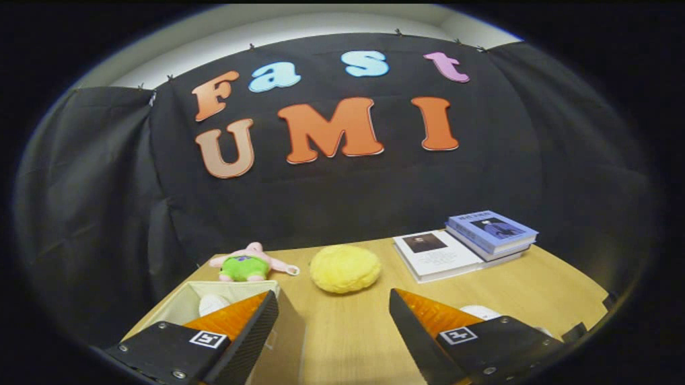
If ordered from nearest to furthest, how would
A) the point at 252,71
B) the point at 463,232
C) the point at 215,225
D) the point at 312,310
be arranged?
the point at 312,310 → the point at 463,232 → the point at 252,71 → the point at 215,225

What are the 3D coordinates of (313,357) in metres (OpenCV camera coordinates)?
(-0.044, 0.304, 0.259)

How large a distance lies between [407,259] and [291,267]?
325mm

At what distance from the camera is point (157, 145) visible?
76.9 centimetres

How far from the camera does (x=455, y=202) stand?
0.830 m

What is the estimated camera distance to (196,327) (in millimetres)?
73

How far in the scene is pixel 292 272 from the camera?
0.573 m

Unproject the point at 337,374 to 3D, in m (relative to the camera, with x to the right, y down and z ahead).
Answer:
(-0.004, 0.304, 0.215)

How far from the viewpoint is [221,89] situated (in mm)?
735

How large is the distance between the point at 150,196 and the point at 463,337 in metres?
1.173

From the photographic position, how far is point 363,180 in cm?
82.1

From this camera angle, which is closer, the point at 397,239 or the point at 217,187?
the point at 397,239

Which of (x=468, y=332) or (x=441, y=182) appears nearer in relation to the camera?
(x=468, y=332)

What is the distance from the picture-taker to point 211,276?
58.0 centimetres

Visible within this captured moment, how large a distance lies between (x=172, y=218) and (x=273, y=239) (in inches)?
21.27

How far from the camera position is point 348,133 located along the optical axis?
0.782 metres

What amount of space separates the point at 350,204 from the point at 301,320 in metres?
0.559

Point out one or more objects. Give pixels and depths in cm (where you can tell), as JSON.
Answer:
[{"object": "black cloth wall", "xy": [97, 203]}, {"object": "white book", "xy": [437, 254], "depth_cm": 51.8}, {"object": "blue book", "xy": [491, 230], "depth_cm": 48.5}]
